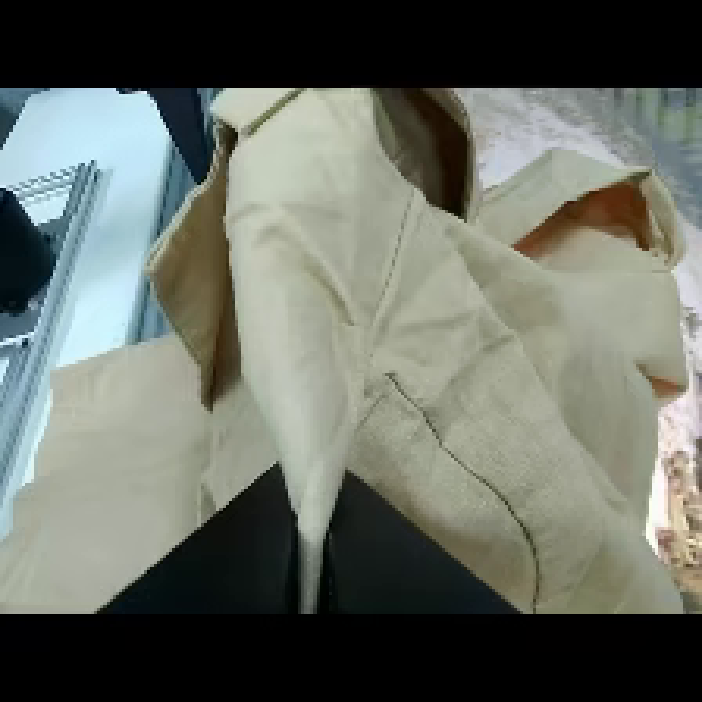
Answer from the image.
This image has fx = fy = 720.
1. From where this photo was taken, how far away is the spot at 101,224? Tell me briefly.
76.8 centimeters or so.
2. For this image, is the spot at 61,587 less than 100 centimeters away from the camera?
Yes
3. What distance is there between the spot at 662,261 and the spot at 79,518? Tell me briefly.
Just about 41.9 centimeters.
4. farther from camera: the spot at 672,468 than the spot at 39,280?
No
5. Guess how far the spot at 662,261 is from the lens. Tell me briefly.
About 45.9 centimeters from the camera.
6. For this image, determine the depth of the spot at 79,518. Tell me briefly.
The camera is 49.0 centimeters from the spot at 79,518.
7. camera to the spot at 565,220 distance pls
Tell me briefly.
About 48.8 centimeters from the camera.
